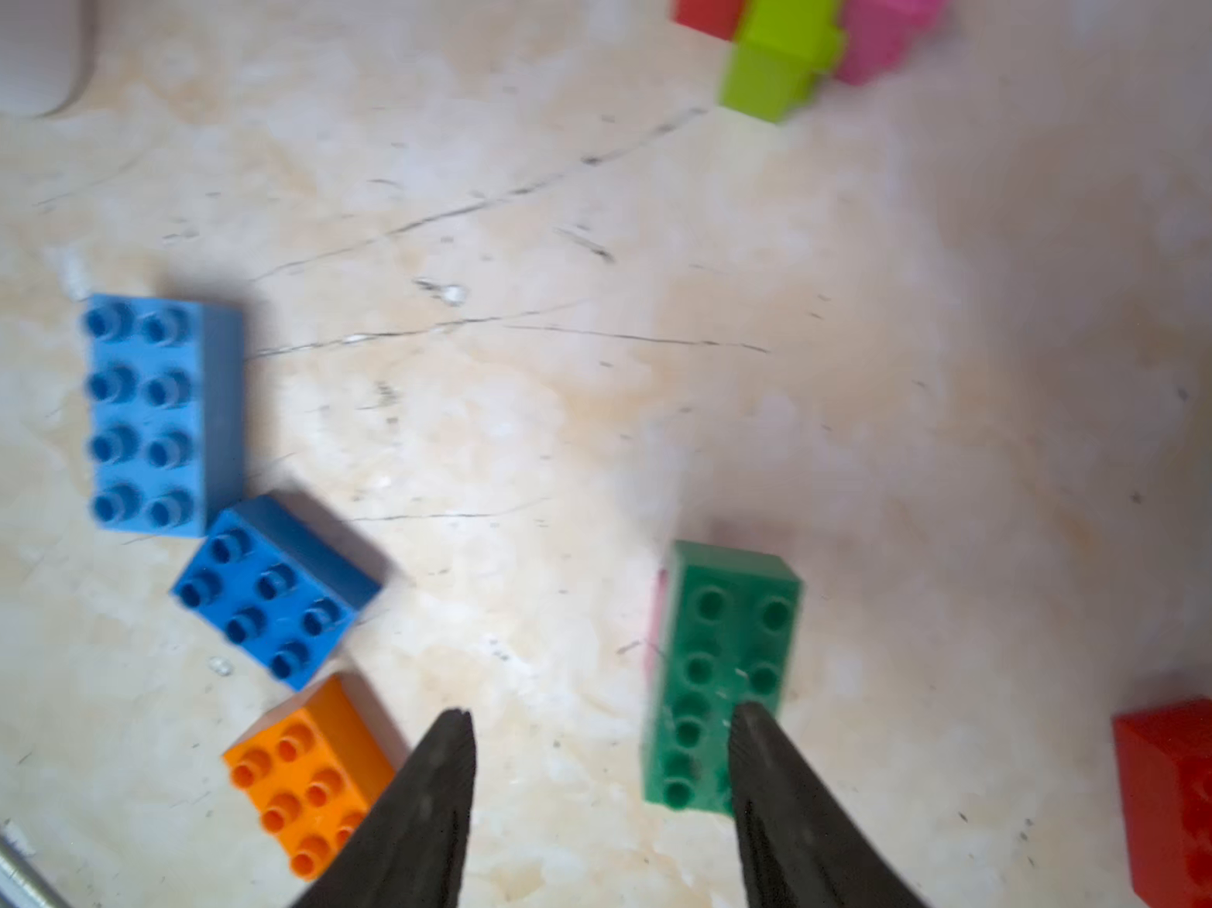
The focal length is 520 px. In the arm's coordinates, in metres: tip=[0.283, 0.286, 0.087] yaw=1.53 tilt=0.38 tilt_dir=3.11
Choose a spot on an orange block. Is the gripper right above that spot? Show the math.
Orange block: pixel (305, 786)
Going straight down, the gripper lands at: (595, 601)
Offset right in the picture ≈ -0.090 m
Offset up in the picture ≈ -0.051 m
Picture right, in the arm's axes = (cos(yaw), sin(yaw)) = (cos(1.53), sin(1.53)) = (0.041, 0.999)
Picture up, in the arm's axes = (-sin(yaw), cos(yaw)) = (-0.999, 0.041)
Move = offset right × picture right + offset up × picture up = -0.090 × (0.041, 0.999) + (-0.051) × (-0.999, 0.041) = (0.047, -0.092) m
New position = tip + move = (0.283, 0.286) + (0.047, -0.092) = (0.330, 0.194) m
Distance to move = √(0.047² + (-0.092)²) = 0.103 m
Lined up (within 0.02 m)? 0.103 ≥ 0.02, so no
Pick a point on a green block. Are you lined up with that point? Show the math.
Green block: pixel (722, 666)
Going straight down, the gripper lands at: (595, 601)
Offset right in the picture ≈ 0.032 m
Offset up in the picture ≈ -0.002 m
Picture right, in the arm's axes = (cos(yaw), sin(yaw)) = (cos(1.53), sin(1.53)) = (0.041, 0.999)
Picture up, in the arm's axes = (-sin(yaw), cos(yaw)) = (-0.999, 0.041)
Move = offset right × picture right + offset up × picture up = 0.032 × (0.041, 0.999) + (-0.002) × (-0.999, 0.041) = (0.003, 0.032) m
New position = tip + move = (0.283, 0.286) + (0.003, 0.032) = (0.286, 0.318) m
Distance to move = √(0.003² + 0.032²) = 0.032 m
Lined up (within 0.02 m)? 0.032 ≥ 0.02, so no
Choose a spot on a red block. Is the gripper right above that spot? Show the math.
Red block: pixel (1207, 813)
Going straight down, the gripper lands at: (595, 601)
Offset right in the picture ≈ 0.185 m
Offset up in the picture ≈ -0.052 m
Picture right, in the arm's axes = (cos(yaw), sin(yaw)) = (cos(1.53), sin(1.53)) = (0.041, 0.999)
Picture up, in the arm's axes = (-sin(yaw), cos(yaw)) = (-0.999, 0.041)
Move = offset right × picture right + offset up × picture up = 0.185 × (0.041, 0.999) + (-0.052) × (-0.999, 0.041) = (0.060, 0.183) m
New position = tip + move = (0.283, 0.286) + (0.060, 0.183) = (0.343, 0.469) m
Distance to move = √(0.060² + 0.183²) = 0.193 m
Lined up (within 0.02 m)? 0.193 ≥ 0.02, so no
